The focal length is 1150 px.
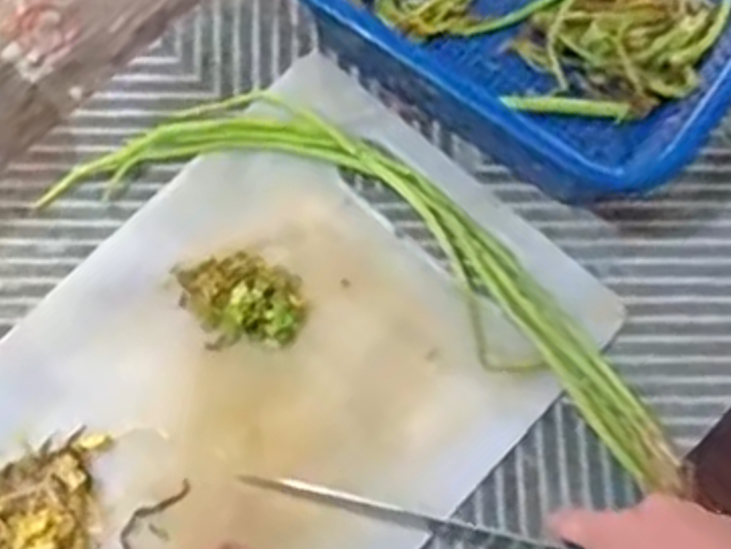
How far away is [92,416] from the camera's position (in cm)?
62.1

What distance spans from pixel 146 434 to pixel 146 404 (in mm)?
17

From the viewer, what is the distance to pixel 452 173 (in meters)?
0.691

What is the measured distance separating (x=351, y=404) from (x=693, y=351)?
0.199 m

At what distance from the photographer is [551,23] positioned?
28.43 inches

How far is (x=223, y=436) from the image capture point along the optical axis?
625 millimetres

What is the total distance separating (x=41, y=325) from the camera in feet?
2.097

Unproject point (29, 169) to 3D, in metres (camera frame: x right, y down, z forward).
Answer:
(-0.200, -0.062, 0.681)

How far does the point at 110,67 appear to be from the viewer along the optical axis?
711 mm

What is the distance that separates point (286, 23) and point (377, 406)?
24.4cm

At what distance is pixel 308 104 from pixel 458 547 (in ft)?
0.898

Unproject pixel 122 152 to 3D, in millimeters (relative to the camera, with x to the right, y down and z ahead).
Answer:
(-145, -71, 684)

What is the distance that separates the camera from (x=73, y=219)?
0.669 m

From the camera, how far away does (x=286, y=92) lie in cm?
69.6

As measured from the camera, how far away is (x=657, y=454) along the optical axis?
63.1cm

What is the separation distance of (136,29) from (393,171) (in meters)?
0.187

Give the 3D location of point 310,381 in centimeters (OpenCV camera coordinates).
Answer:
(-3.2, 6.1, 64.5)
